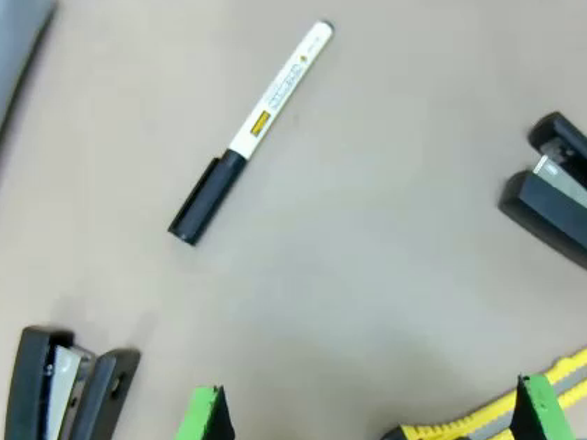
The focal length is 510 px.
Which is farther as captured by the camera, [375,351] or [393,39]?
[393,39]

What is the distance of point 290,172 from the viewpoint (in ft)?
0.848

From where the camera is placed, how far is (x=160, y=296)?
0.245 metres

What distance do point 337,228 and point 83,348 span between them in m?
0.143

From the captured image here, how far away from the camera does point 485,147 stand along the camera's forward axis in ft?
0.867

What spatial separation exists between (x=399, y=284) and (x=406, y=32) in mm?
143

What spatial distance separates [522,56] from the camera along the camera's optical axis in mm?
276

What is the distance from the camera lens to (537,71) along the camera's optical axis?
27.5cm

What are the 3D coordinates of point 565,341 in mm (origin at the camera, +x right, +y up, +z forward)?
(148, -65, 245)

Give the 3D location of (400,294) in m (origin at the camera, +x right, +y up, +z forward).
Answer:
(0.053, -0.037, 0.248)

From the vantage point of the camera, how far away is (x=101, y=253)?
0.248m

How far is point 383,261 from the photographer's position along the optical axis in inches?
9.89

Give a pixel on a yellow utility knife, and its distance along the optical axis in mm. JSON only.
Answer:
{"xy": [495, 423], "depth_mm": 236}

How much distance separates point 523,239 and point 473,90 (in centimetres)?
8.9

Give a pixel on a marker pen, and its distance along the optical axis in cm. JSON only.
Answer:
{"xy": [250, 129], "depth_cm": 25.3}

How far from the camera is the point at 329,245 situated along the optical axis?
0.252m

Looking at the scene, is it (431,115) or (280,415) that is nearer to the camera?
(280,415)

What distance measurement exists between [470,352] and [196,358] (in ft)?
0.454
